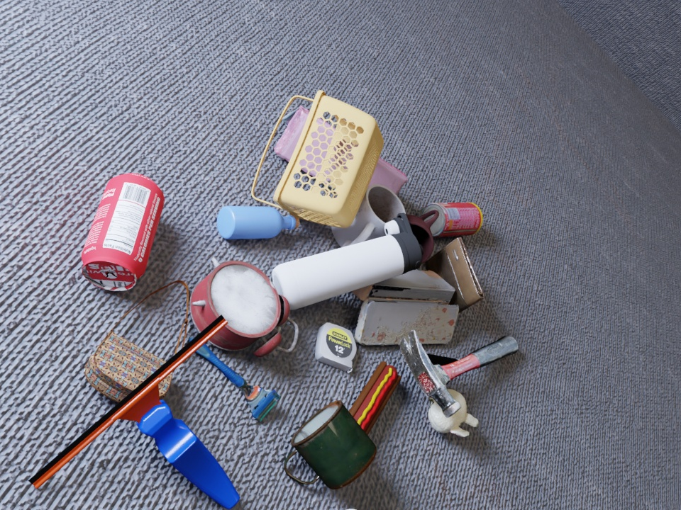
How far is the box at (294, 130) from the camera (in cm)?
115.8
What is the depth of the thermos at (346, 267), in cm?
97.3
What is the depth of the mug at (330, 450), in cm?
83.8
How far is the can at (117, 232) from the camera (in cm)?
80.9
